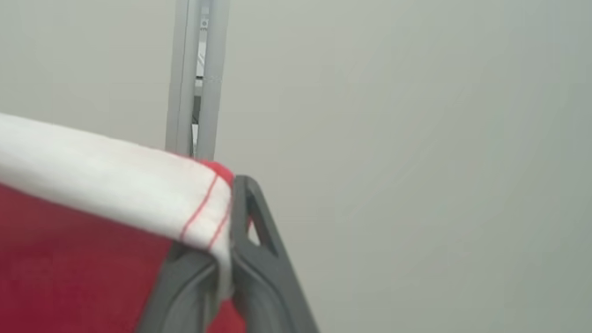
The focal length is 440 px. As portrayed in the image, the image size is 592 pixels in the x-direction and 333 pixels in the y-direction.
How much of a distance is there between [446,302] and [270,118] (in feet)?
1.140

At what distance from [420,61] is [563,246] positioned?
295mm

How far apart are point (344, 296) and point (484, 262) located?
188mm

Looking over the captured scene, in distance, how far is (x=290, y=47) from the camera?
61.5 centimetres

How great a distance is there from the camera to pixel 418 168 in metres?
0.618

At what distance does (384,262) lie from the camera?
64.1 centimetres

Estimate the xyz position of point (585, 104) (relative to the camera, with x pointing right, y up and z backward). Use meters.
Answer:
(0.347, 0.076, -0.585)

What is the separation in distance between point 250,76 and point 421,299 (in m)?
0.393

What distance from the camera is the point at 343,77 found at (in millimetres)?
613

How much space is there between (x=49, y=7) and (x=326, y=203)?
0.527m

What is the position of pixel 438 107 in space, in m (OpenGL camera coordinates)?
(0.181, 0.077, -0.605)

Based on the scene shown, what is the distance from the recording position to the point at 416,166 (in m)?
0.619

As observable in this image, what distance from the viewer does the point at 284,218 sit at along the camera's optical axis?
646mm

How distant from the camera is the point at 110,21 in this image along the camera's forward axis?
0.628 m

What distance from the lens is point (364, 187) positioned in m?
0.630

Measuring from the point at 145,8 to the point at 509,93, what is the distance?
51.0 centimetres

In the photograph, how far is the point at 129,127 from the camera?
0.646 metres

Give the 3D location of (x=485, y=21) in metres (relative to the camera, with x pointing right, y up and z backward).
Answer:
(0.233, 0.182, -0.583)
